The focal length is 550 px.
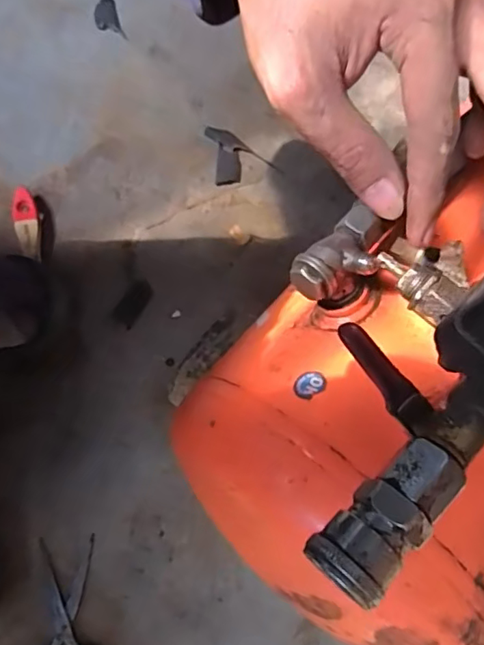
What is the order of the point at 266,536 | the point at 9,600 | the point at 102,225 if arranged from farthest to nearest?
1. the point at 102,225
2. the point at 9,600
3. the point at 266,536

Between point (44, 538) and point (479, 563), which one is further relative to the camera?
point (44, 538)

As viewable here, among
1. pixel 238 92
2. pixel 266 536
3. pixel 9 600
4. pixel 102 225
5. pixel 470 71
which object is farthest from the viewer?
pixel 238 92

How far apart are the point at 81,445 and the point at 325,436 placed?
0.337 metres

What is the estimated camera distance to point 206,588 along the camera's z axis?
46.0 cm

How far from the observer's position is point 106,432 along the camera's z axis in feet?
1.689

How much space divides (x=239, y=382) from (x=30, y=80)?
1.830ft

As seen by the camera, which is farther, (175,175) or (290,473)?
(175,175)

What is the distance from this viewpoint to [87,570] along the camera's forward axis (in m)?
0.463

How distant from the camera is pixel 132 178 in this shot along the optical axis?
0.631 metres

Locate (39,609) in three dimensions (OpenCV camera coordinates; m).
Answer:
(-0.176, 0.250, 0.447)

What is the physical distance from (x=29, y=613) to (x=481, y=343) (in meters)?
0.469

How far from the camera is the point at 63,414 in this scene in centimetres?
52.3

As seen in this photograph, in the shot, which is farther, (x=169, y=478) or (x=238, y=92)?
(x=238, y=92)

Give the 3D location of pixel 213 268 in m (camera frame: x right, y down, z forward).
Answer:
(-0.029, -0.053, 0.582)

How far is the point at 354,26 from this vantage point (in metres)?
0.212

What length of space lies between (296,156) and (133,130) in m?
0.186

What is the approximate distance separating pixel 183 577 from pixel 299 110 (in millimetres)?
398

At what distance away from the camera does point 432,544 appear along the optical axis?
0.723 ft

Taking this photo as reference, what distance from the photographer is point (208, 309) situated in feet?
1.839

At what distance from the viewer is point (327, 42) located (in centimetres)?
21.8

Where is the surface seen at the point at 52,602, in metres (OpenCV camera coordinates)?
(-0.165, 0.245, 0.449)

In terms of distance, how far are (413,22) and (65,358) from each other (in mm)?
437
